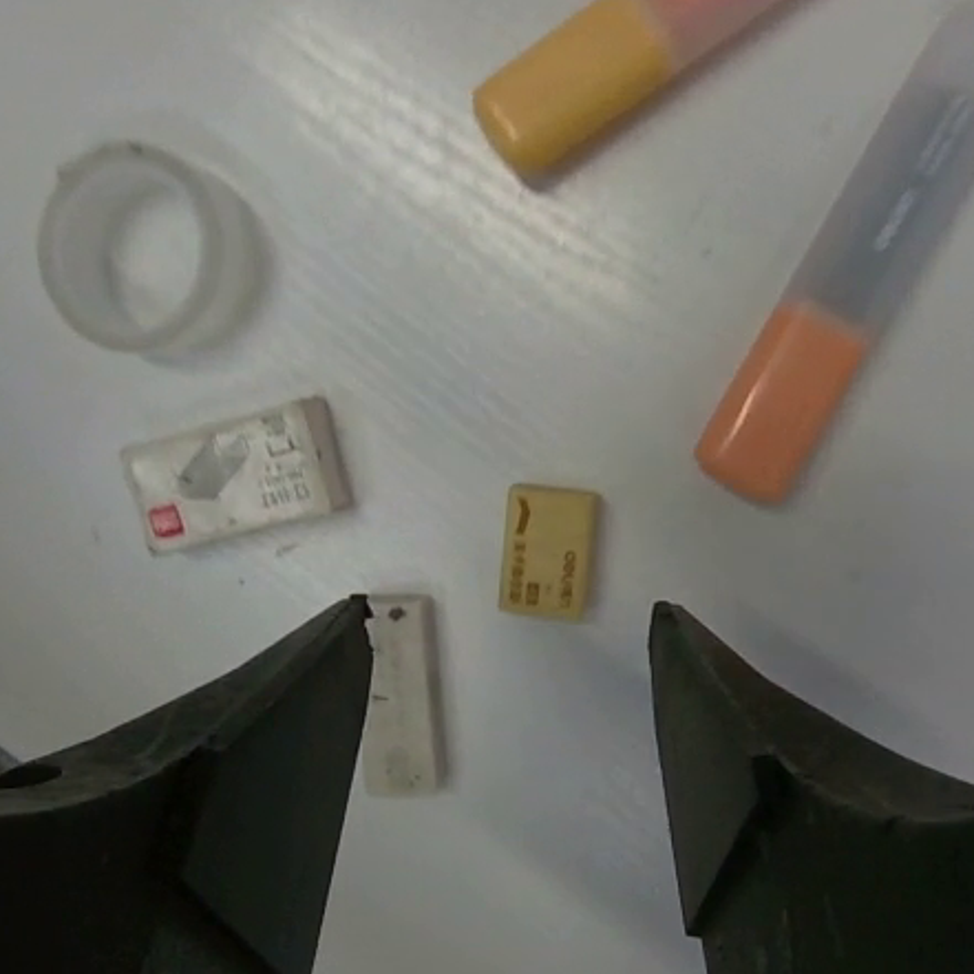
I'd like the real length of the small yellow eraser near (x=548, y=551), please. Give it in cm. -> 3.3
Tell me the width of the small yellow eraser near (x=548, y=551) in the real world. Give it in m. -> 0.023
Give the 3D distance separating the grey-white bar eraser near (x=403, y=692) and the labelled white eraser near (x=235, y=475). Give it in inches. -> 2.8
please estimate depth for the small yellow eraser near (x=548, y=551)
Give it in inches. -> 8.5
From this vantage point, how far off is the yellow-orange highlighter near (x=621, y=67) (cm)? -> 19.2
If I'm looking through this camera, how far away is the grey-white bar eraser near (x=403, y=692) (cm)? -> 23.0
